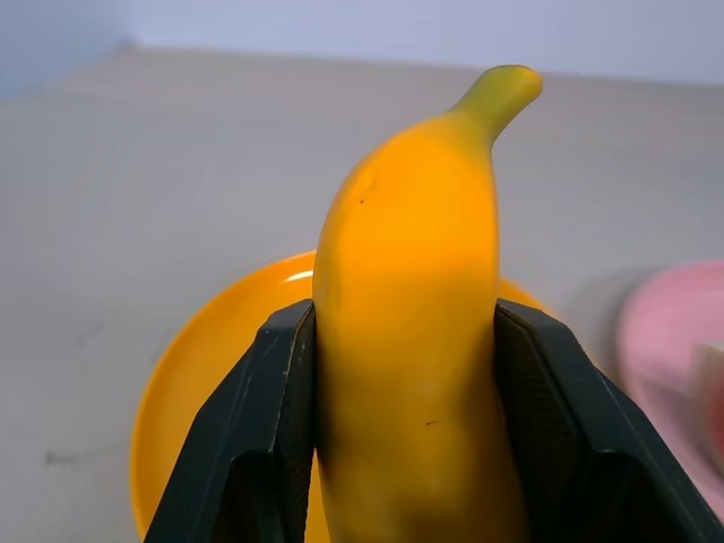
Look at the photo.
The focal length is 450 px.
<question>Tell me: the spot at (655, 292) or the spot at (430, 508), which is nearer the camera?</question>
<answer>the spot at (430, 508)</answer>
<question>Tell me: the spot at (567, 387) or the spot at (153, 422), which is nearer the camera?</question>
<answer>the spot at (567, 387)</answer>
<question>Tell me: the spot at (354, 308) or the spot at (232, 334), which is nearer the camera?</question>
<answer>the spot at (354, 308)</answer>
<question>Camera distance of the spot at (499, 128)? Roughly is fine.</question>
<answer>roughly 4 inches</answer>
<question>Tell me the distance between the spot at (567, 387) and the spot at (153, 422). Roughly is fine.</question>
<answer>roughly 7 inches</answer>
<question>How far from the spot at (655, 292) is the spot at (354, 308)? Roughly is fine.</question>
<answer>roughly 10 inches</answer>
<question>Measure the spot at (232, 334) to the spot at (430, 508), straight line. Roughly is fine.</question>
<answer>roughly 7 inches</answer>
